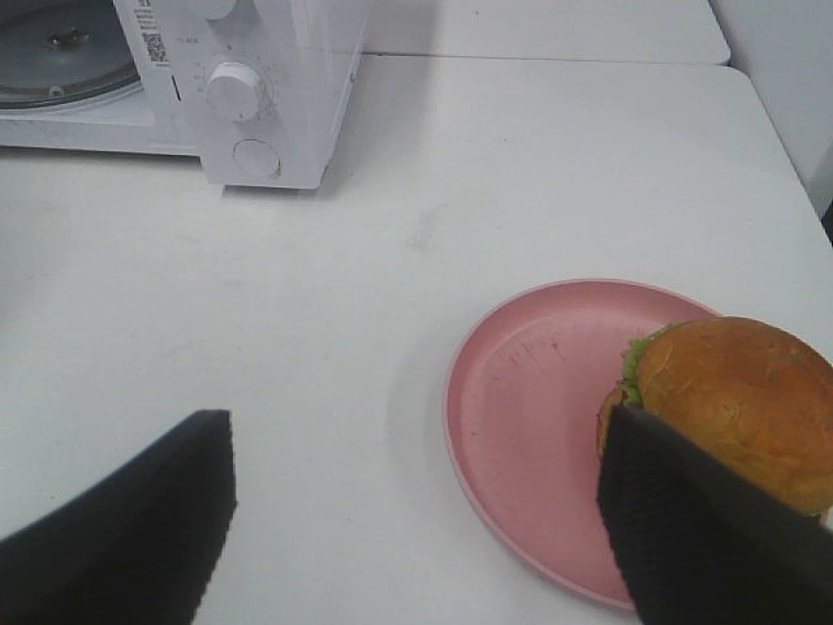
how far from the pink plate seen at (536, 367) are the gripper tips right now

The fingertips are 0.316 m from the pink plate seen at (536, 367).

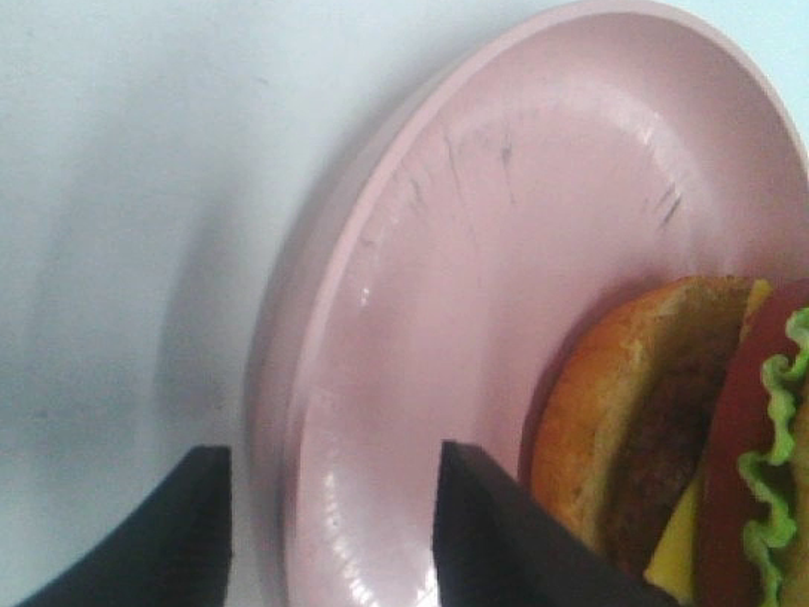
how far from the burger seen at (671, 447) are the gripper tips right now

The fingertips are 0.092 m from the burger seen at (671, 447).

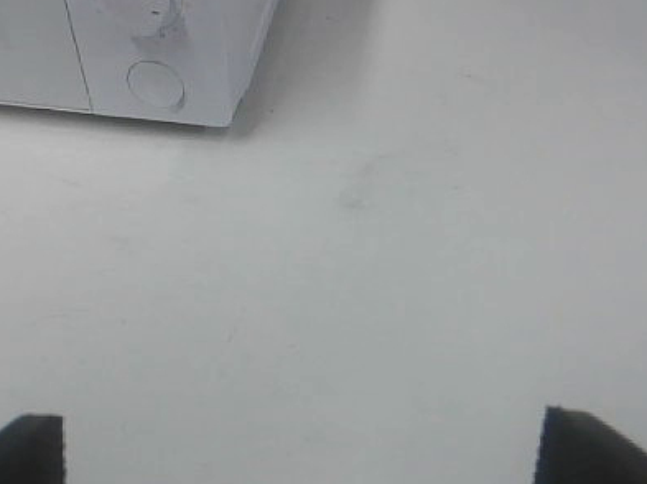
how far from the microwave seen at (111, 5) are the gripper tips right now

The fingertips are 0.393 m from the microwave seen at (111, 5).

